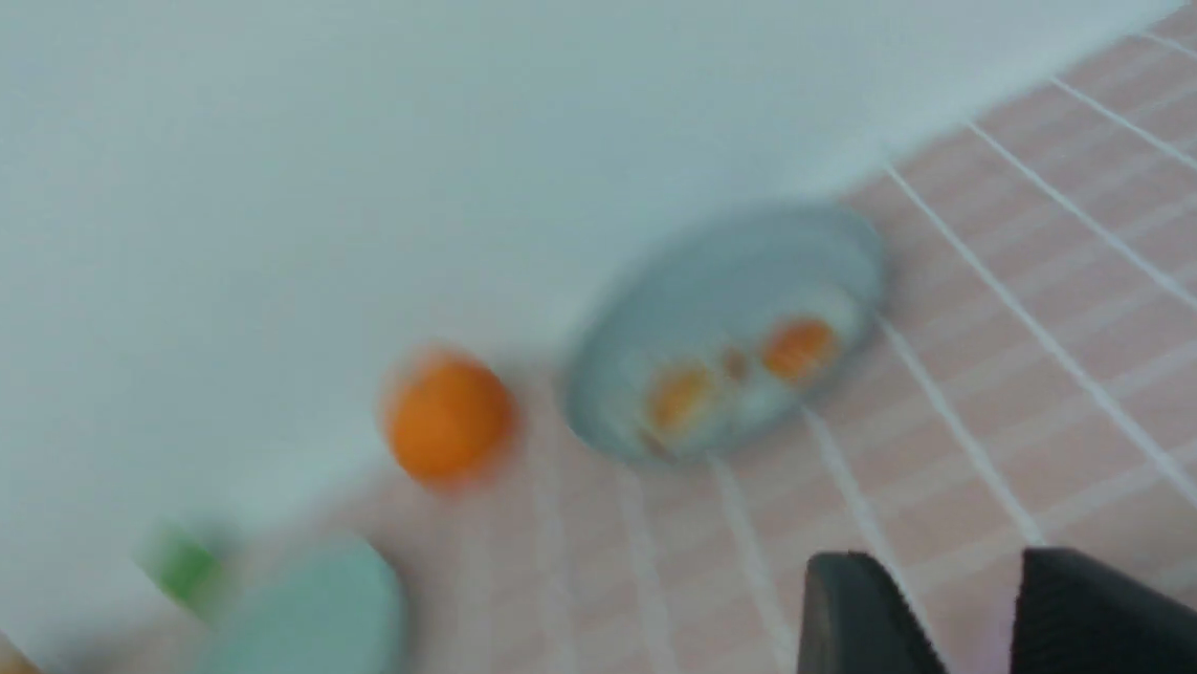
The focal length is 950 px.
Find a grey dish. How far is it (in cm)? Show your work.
Pixel: (721, 281)
Edge pixels: (588, 446), (863, 219)
Size in pixels = √((863 - 588)² + (446 - 219)²) = 357 px
Actual size ≈ 18.3 cm
Depth = focal length × actual size / size in pixels = 950 × 18.3 / 357 = 48.7 cm
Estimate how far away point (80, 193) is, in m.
0.543
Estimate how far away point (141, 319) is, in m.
0.590
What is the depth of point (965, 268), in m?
0.432
